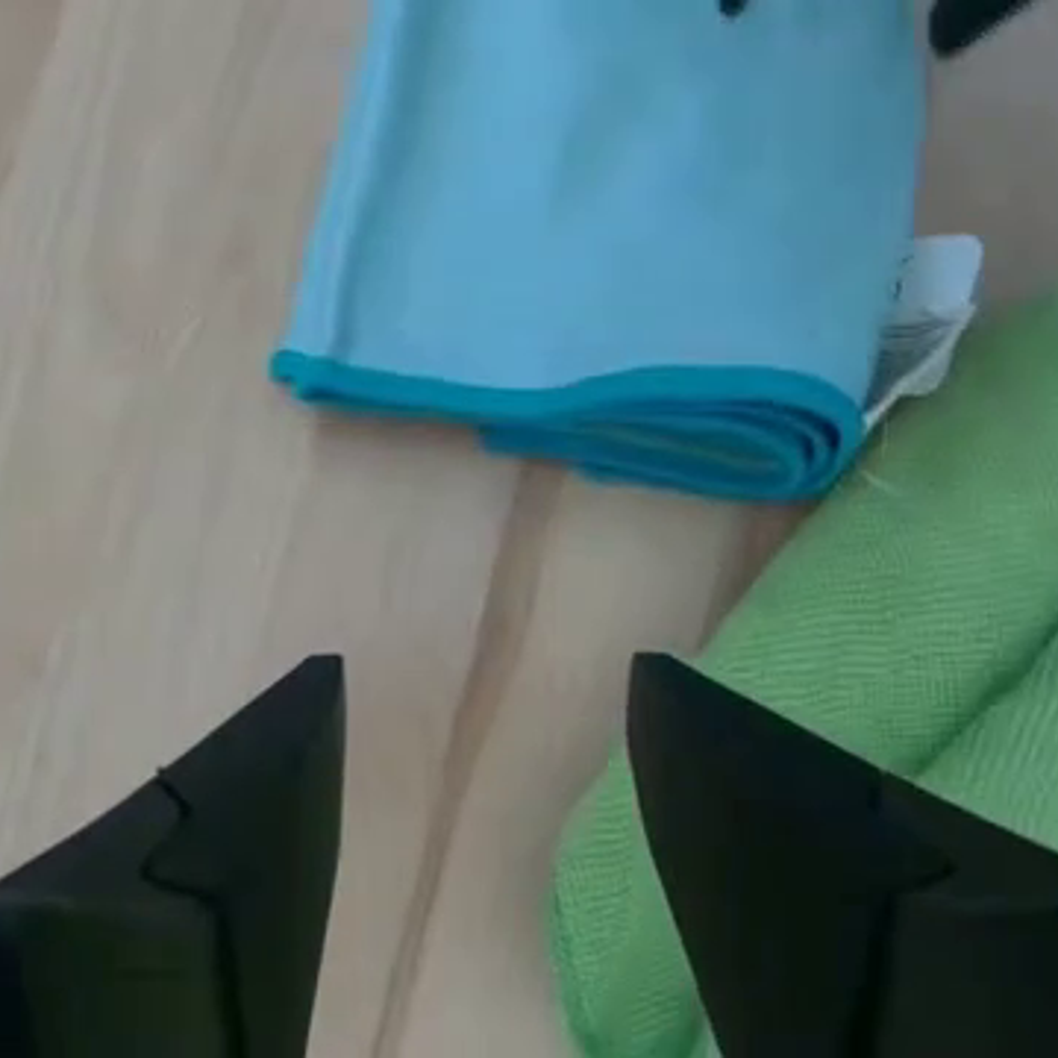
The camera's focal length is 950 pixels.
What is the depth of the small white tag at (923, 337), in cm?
18.9
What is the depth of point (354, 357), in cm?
21.7
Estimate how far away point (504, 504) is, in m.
0.214
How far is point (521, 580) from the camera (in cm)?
21.2
